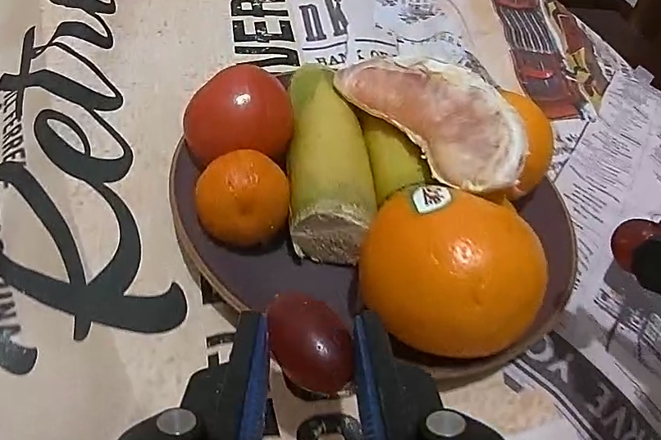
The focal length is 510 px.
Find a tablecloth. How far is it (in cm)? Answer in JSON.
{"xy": [3, 179], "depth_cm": 20.5}
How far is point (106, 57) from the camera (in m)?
0.28
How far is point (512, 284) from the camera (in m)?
0.15
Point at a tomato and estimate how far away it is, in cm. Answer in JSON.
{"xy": [238, 112], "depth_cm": 20.3}
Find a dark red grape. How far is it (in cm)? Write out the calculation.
Position in the image: (312, 344)
Edge pixels: (306, 294), (317, 398)
Size in pixels = √((317 − 306)² + (398 − 294)²) = 105 px
Actual size ≈ 2.5 cm
Distance from the camera = focal length × actual size ÷ size in pixels = 510 × 2.5 ÷ 105 = 12.1 cm
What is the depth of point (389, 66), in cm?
23.1
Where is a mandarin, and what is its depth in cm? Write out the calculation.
Position in the image: (241, 195)
Edge pixels: (241, 149), (241, 247)
Size in pixels = 247 − 149 = 98 px
Actual size ≈ 3.7 cm
Distance from the camera = focal length × actual size ÷ size in pixels = 510 × 3.7 ÷ 98 = 19.3 cm
